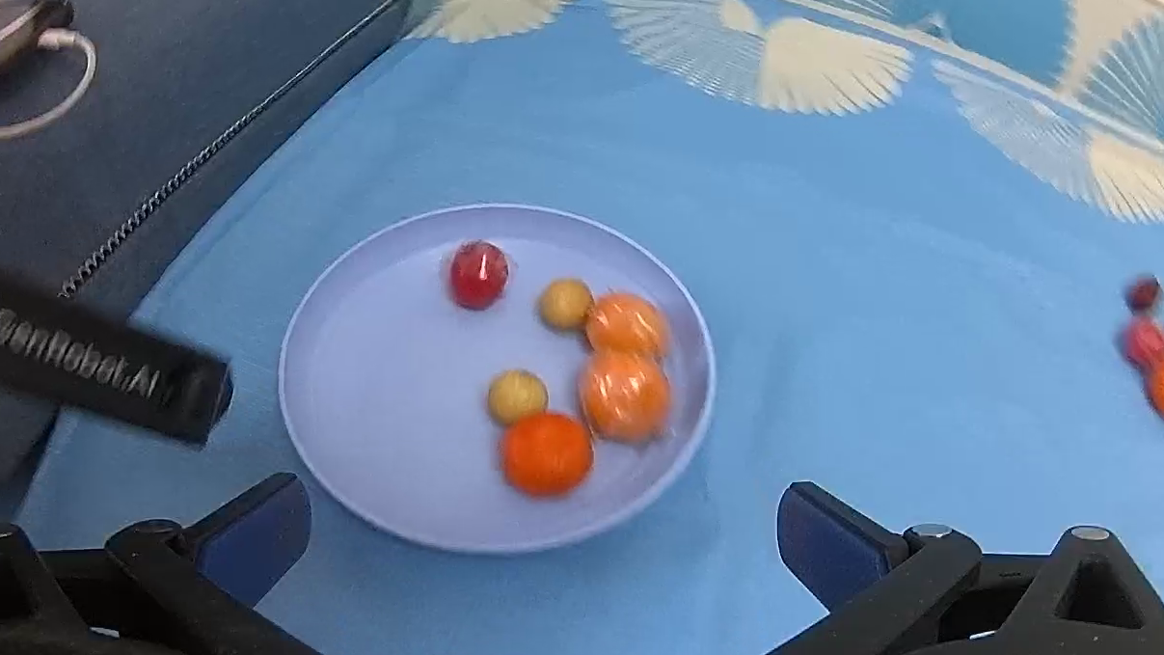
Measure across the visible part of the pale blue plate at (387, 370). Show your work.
True span ≈ 19.7 cm
Opposite edges: (279, 369), (713, 388)
Apparent span = sqrt((713 - 279)^2 + (388 - 369)^2) = 434 px
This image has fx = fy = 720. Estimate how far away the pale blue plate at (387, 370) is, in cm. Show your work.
Depth = focal length * true span / apparent span = 720 * 19.7 / 434 = 32.7 cm
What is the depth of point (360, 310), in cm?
35.9
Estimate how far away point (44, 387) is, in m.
0.104
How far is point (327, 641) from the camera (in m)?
0.254
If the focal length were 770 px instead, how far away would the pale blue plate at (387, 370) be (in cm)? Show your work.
Depth = focal length * true span / apparent span = 770 * 19.7 / 434 = 35.0 cm
